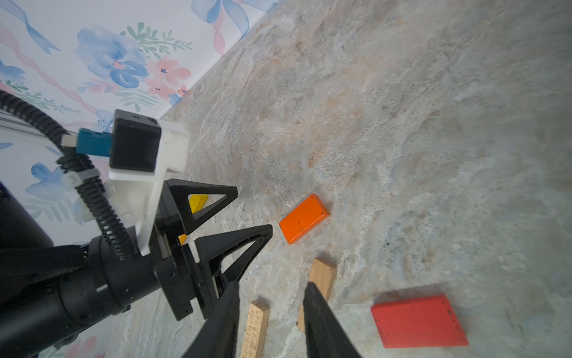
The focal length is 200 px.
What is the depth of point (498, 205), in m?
0.159
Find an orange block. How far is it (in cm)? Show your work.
Location: (310, 211)
Endpoints: (283, 233), (322, 203)
Span in pixels = √((322 − 283)² + (233 − 203)²) = 49 px
True span ≈ 6.3 cm
Distance from the camera = focal length × true span ÷ span in pixels = 200 × 6.3 ÷ 49 = 25.7 cm
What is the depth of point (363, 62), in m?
0.249
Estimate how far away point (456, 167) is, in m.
0.179
